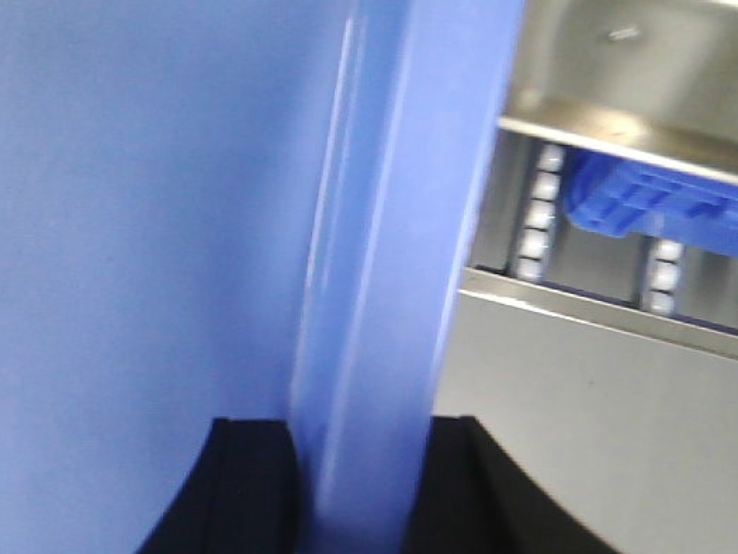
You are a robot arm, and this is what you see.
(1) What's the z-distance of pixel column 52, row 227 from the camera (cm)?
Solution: 16.8cm
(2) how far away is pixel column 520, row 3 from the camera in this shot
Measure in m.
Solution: 0.085m
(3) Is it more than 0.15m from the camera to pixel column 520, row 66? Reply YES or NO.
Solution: YES
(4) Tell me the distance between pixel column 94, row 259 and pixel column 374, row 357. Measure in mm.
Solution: 104mm
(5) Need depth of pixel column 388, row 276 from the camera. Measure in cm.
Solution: 8.9cm
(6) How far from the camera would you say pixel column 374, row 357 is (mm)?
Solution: 91mm
